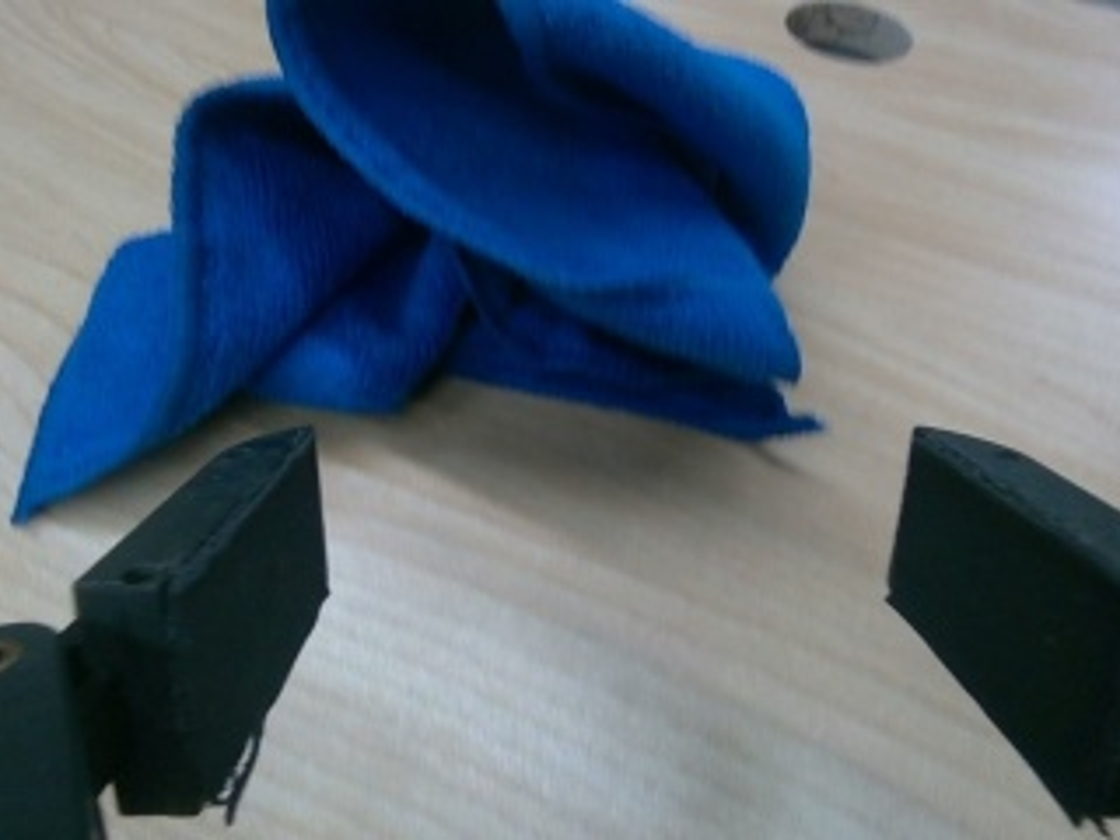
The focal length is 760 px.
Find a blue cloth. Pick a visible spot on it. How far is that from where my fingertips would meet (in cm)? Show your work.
Where the fingertips would meet: at (604, 463), depth ~ 11.2 cm
Blue cloth: at (491, 201), depth ~ 13.7 cm
Forward = object depth - fingertip depth = 13.7 - 11.2 = 2.5 cm
Right of the fingertips ~ -1.8 cm
Down from the fingertips ~ -4.6 cm
Straight-line distance = sqrt(forward**2 + right**2 + down**2) = sqrt(2.5**2 + (-1.8)**2 + (-4.6)**2) = 5.5 cm
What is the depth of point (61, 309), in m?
0.193
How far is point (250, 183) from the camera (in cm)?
14.6
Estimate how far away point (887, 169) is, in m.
0.246
